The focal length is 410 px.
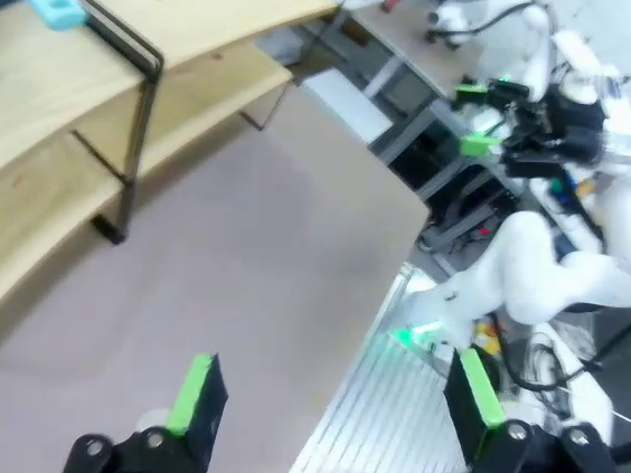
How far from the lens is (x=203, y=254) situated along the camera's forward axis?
0.657m

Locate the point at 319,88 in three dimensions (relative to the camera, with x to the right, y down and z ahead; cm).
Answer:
(1.5, -67.6, 177.8)

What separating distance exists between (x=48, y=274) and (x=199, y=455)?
549mm

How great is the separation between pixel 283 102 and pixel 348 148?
192mm

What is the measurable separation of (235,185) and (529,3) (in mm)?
1480

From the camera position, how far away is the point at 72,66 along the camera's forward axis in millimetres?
298

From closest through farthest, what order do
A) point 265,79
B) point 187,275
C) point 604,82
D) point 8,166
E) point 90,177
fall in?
point 8,166 < point 604,82 < point 90,177 < point 187,275 < point 265,79

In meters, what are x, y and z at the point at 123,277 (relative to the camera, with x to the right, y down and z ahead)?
(-0.293, 0.061, 0.571)

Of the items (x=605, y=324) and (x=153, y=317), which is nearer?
(x=153, y=317)

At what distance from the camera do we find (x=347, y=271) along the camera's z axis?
2.597 ft

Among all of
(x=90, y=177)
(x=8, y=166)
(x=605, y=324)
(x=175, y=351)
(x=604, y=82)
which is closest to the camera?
(x=8, y=166)

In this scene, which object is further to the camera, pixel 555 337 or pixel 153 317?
pixel 555 337

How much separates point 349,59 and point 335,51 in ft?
0.457

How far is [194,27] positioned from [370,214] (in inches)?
23.48

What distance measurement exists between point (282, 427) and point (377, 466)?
12.70 inches

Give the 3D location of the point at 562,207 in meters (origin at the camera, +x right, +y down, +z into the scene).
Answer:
(1.210, -0.154, 1.742)

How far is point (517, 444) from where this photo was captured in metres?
0.081

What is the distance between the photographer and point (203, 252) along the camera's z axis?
65.8 centimetres

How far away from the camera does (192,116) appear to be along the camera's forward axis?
0.570 meters

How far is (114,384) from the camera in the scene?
1.618 feet

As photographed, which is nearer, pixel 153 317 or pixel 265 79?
pixel 153 317

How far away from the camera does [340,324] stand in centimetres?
72.6

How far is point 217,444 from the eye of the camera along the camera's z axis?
1.721 feet
